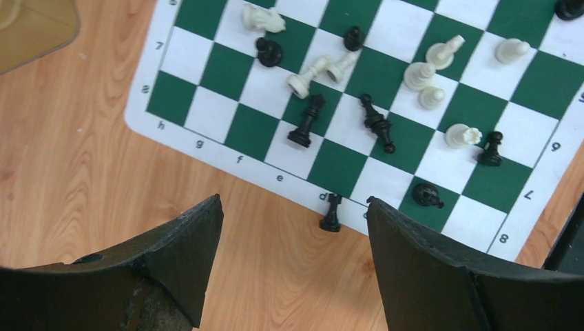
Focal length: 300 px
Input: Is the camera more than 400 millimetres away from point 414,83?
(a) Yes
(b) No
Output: b
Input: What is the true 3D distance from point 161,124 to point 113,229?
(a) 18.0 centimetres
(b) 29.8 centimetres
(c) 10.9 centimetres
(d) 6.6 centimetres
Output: c
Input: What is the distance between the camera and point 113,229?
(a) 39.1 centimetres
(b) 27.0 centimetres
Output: b
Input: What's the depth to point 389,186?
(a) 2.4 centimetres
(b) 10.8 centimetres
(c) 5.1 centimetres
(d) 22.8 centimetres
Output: d
